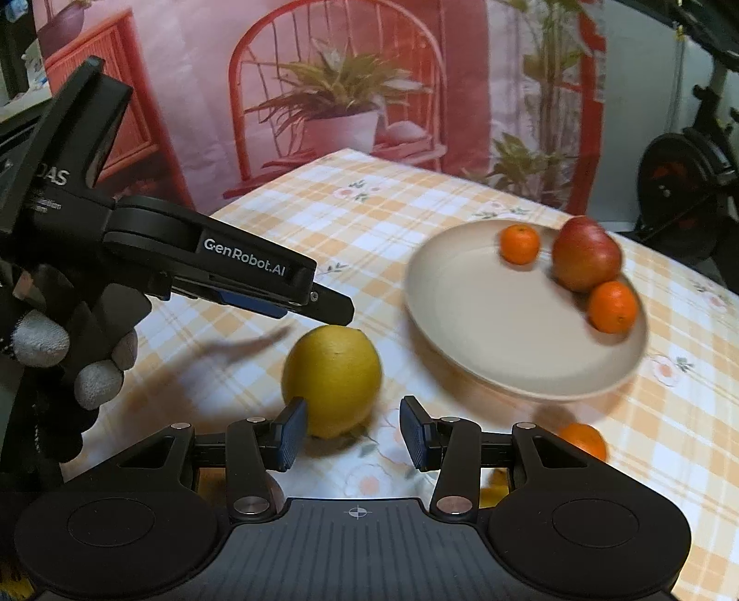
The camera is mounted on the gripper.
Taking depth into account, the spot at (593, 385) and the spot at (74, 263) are 11.2 inches apart.
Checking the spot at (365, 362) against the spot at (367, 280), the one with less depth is the spot at (365, 362).
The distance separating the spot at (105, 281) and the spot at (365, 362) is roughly 4.9 inches.
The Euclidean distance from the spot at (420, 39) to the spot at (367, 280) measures 21.1 inches.
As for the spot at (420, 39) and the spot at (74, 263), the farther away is the spot at (420, 39).
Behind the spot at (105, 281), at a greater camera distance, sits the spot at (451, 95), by 17.4 inches.
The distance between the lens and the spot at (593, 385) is 6.9 inches.
